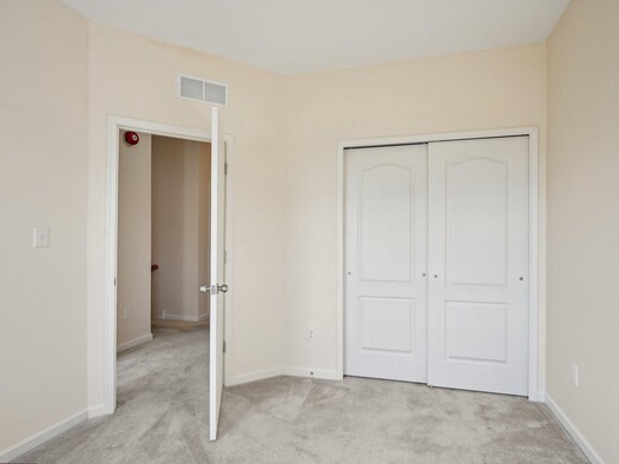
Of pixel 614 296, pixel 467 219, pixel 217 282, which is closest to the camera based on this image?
pixel 614 296

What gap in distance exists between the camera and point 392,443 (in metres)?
2.09

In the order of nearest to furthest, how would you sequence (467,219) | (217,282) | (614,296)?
(614,296)
(217,282)
(467,219)

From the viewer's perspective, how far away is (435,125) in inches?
116

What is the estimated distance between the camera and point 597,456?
1.76 meters

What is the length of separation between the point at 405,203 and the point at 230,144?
156cm

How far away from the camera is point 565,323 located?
87.6 inches

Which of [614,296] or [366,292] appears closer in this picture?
[614,296]

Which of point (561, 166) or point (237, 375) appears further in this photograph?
point (237, 375)

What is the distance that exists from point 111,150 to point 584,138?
3.04m

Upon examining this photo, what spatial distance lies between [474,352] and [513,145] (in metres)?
1.68

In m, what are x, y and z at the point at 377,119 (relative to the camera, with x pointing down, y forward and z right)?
(-0.97, 3.12, 0.60)

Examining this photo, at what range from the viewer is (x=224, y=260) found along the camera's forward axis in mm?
2983

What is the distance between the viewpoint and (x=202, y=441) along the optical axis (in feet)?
7.14

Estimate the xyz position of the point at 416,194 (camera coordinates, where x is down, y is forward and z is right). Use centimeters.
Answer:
(-31, 303, 92)

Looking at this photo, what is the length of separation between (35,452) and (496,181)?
3.52 meters

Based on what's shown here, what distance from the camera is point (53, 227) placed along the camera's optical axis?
7.73 feet

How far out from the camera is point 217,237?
235cm

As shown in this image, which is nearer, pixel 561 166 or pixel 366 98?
pixel 561 166

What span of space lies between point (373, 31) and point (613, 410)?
8.91 feet

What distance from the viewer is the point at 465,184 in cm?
287

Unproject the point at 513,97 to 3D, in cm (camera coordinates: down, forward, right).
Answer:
(-105, 274, 160)

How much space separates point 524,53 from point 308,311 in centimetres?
274
